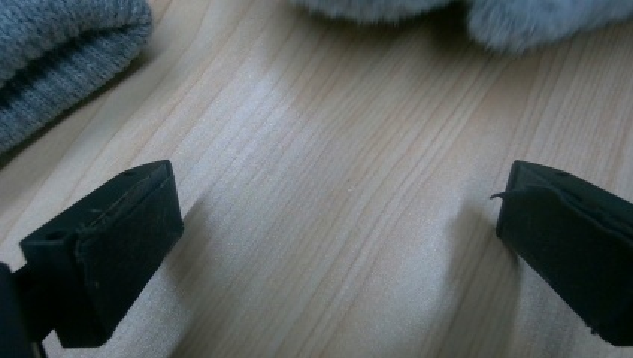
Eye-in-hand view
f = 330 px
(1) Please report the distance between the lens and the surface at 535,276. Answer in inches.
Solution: It's 3.6 inches away.
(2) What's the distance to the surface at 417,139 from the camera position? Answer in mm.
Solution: It's 107 millimeters away.
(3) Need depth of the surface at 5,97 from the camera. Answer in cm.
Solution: Around 9.4 centimeters.
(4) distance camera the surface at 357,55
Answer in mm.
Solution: Maybe 120 millimeters.
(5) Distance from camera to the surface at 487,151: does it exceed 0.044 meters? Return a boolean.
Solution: true
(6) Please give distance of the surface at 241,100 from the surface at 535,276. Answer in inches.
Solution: 4.2 inches
